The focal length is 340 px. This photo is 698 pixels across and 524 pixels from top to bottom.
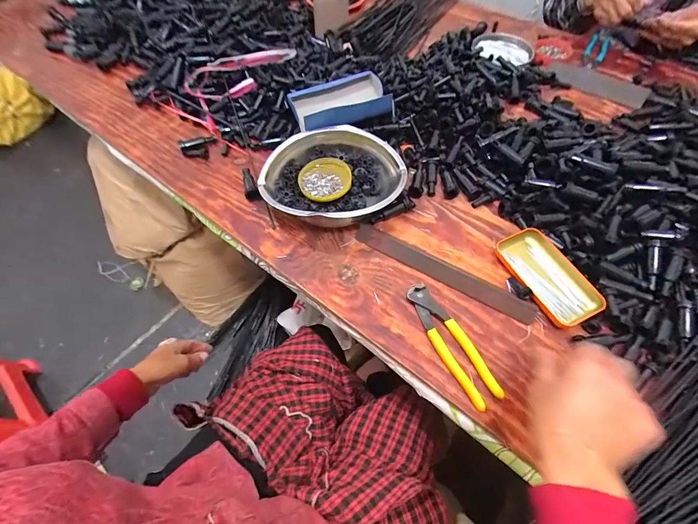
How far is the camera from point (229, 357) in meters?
1.208

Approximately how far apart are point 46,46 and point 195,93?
55.4 centimetres

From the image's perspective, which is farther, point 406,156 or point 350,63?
point 350,63

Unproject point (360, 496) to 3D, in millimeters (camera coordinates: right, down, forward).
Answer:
(16, 320, 470)

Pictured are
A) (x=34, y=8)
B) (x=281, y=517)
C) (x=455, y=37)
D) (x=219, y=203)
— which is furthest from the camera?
(x=34, y=8)

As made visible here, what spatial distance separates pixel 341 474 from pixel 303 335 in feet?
0.851

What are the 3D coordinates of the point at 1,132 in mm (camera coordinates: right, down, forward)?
(-1808, -672, 1788)

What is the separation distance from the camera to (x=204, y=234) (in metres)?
0.953

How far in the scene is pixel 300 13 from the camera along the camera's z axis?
3.078 ft

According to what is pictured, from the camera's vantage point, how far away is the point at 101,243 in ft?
5.531

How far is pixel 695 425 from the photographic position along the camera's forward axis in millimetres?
364

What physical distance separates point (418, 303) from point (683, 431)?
0.305 m

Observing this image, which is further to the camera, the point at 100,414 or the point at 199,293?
the point at 199,293

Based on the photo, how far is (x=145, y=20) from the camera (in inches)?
32.17

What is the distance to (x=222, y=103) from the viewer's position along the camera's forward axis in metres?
0.670

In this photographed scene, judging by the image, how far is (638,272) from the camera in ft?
1.571

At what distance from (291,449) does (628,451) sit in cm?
44.1

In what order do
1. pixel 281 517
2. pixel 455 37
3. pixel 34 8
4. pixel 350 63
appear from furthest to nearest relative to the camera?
pixel 34 8 > pixel 455 37 > pixel 350 63 > pixel 281 517

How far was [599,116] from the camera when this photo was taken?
698 mm

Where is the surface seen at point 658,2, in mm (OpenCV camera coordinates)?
(851, -713, 945)

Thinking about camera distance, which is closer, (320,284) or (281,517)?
(281,517)

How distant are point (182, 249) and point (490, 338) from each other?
2.954ft

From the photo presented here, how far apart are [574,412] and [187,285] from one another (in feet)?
3.712
